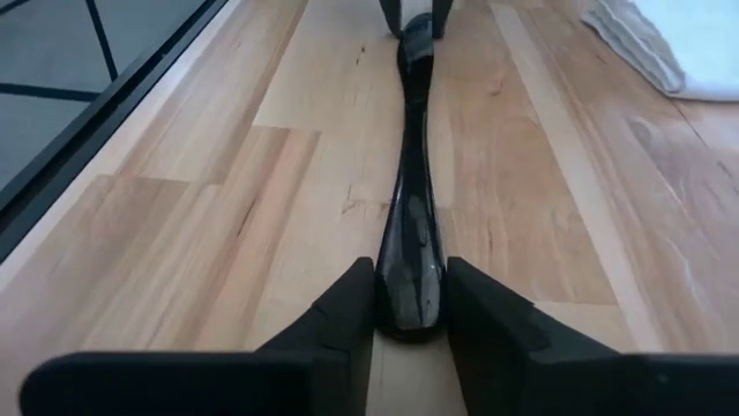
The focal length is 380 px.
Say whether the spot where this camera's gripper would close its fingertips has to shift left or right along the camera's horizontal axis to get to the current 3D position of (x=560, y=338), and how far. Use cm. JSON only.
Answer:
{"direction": "right", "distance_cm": 2.1}

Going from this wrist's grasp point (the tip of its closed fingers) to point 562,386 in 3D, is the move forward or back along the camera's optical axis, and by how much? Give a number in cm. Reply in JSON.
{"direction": "back", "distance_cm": 5.9}

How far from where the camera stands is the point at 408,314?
0.099 meters

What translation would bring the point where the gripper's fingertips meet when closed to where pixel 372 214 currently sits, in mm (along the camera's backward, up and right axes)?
(-26, 17, -10)

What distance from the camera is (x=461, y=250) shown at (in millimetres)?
126

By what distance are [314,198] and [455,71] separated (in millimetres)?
121

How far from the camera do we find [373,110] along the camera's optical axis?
17.7cm

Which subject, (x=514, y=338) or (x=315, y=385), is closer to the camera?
(x=315, y=385)

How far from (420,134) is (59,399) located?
143 mm

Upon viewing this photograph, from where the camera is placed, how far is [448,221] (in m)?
0.135

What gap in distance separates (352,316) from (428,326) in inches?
1.37

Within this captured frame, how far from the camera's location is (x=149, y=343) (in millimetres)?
99

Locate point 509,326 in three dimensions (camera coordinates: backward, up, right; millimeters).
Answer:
(-66, -20, 24)

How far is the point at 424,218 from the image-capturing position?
12.4cm

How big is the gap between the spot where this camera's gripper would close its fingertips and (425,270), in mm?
5

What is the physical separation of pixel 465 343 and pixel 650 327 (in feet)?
0.214

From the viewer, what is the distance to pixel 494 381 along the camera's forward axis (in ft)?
0.230

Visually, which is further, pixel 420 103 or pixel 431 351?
pixel 420 103

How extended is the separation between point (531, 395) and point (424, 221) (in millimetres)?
71

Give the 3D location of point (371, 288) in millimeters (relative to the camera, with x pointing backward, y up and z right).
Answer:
(-87, -18, 0)

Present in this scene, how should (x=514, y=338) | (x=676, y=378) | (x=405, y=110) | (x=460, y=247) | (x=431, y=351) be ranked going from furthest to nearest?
(x=405, y=110) → (x=460, y=247) → (x=431, y=351) → (x=514, y=338) → (x=676, y=378)

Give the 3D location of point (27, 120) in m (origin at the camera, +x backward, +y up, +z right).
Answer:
(-1.071, 0.260, -0.994)

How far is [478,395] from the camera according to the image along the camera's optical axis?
0.256ft

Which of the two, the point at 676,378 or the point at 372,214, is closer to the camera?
the point at 676,378

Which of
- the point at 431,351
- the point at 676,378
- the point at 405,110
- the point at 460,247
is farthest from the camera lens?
the point at 405,110

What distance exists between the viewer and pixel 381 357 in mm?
97

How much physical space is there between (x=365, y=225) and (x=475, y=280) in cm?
5.2
